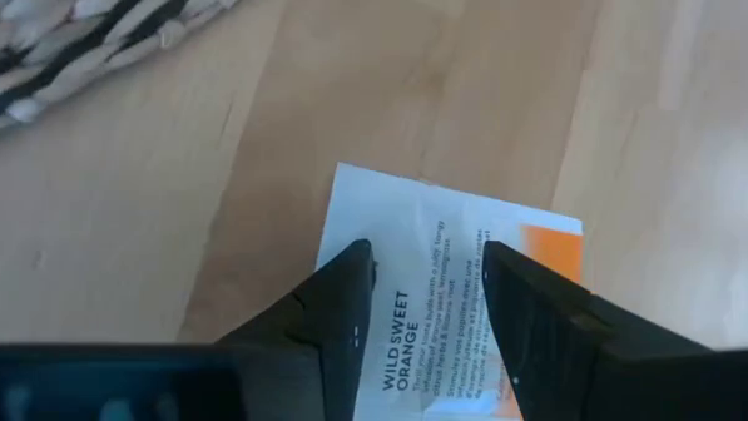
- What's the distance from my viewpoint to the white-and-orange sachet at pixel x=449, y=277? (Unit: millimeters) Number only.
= 108
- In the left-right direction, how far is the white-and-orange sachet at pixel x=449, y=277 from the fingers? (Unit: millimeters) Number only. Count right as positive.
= 8
